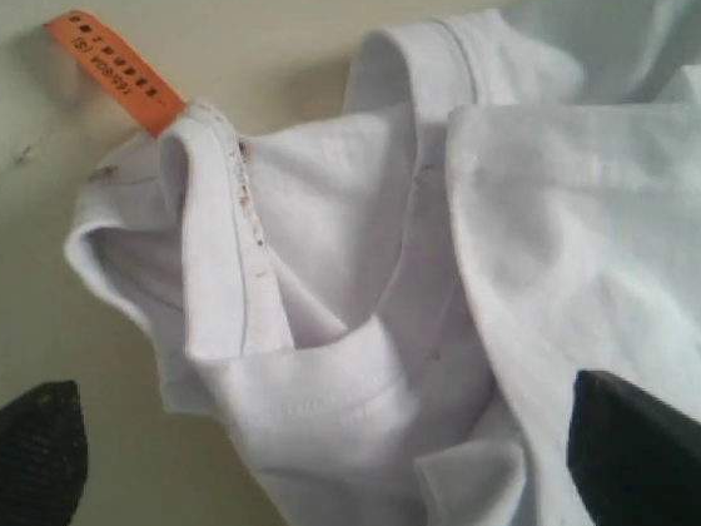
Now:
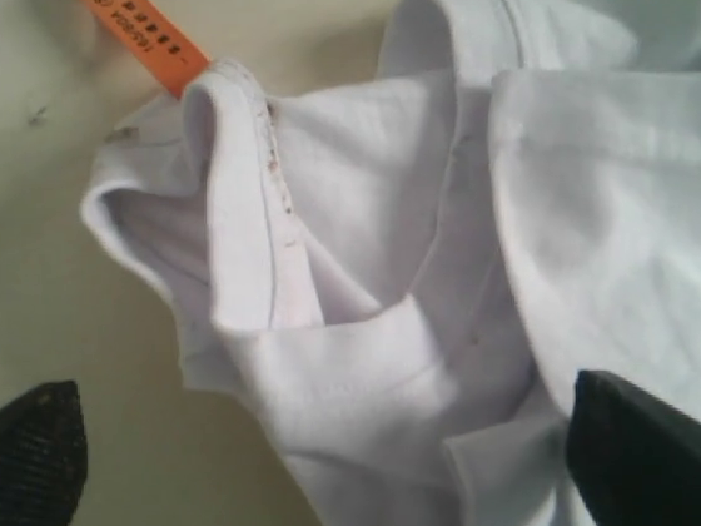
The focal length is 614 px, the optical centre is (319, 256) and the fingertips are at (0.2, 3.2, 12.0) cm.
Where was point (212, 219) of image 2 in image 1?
[186, 256]
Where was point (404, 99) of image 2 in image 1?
[368, 133]
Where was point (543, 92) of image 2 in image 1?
[495, 127]
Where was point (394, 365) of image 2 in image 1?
[360, 384]
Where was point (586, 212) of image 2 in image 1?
[537, 237]
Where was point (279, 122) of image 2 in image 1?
[251, 158]
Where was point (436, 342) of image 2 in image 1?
[399, 360]
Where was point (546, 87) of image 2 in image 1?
[497, 122]
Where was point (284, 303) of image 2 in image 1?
[255, 331]
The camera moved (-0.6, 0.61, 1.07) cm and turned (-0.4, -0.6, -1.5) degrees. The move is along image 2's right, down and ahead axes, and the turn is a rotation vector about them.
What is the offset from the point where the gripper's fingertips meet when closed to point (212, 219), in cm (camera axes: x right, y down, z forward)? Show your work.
In image 1: (186, 256)
Lens distortion: small
With the camera's turn undone = (186, 256) rotated by (0.4, 0.6, 1.5) degrees = (193, 248)
Parallax in y = 248 - 219 = 29 px
Pixels from centre = 248 - 256 = -8 px
Depth = (focal length × move down - pixels from centre × move ahead) / parallax = (614 × 0.61 - (-8) × 1.07) / 29 = (374.54 - (-8.56)) / 29 = 383.1 / 29 = 13.2 cm
Right of the camera = (x - centre x) × depth / focal length = (212 - 319) × 13.2 / 614 = -2.3 cm
Down from the camera = (y - centre y) × depth / focal length = (219 - 256) × 13.2 / 614 = -0.8 cm
Offset = (right, down, depth) - fingertips = (-2.3, -0.8, 13.2) - (0.2, 3.2, 12.0) = (-2.5, -4.0, 1.2) cm
Between the fingers? no
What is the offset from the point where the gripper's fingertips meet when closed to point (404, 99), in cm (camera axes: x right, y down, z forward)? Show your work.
In image 1: (368, 133)
Lens distortion: small
With the camera's turn undone = (368, 133) rotated by (0.4, 0.6, 1.5) degrees = (378, 130)
Parallax in y = 130 - 99 = 31 px
Pixels from centre = 130 - 256 = -126 px
Depth = (focal length × move down - pixels from centre × move ahead) / parallax = (614 × 0.61 - (-126) × 1.07) / 31 = (374.54 - (-134.82)) / 31 = 509.36 / 31 = 16.4 cm
Right of the camera = (x - centre x) × depth / focal length = (404 - 319) × 16.4 / 614 = 2.3 cm
Down from the camera = (y - centre y) × depth / focal length = (99 - 256) × 16.4 / 614 = -4.2 cm
Offset = (right, down, depth) - fingertips = (2.3, -4.2, 16.4) - (0.2, 3.2, 12.0) = (2.1, -7.4, 4.4) cm
Between the fingers? no
